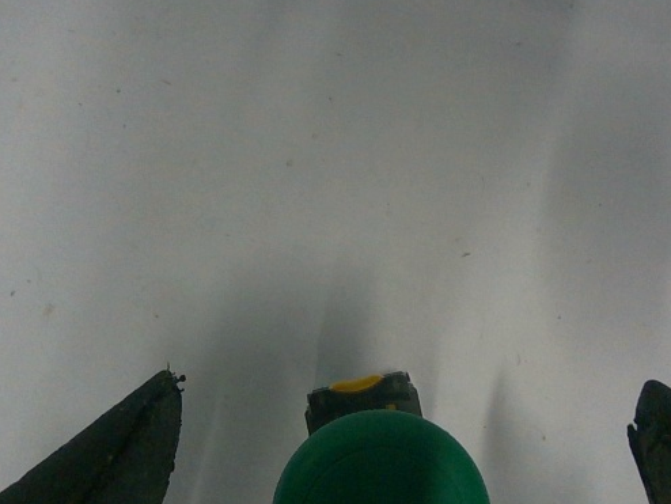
Say which is nearer to the lens: point (543, 499) or the green button @ (381, 503). green button @ (381, 503)
camera to point (105, 137) distance pls
Give it in millimetres. 179
Distance of point (196, 201) from camera < 400 mm? (yes/no) Yes.
What's the distance from my viewpoint to point (230, 317) (millimetres)? 170
What is the distance between the camera and point (325, 120) (millimetres)? 180
Measure how far the green button @ (381, 503) and point (25, 427) are from each other. Give it in millimetres. 129
At what distance from the camera does point (25, 427) appear (millimetres)? 166
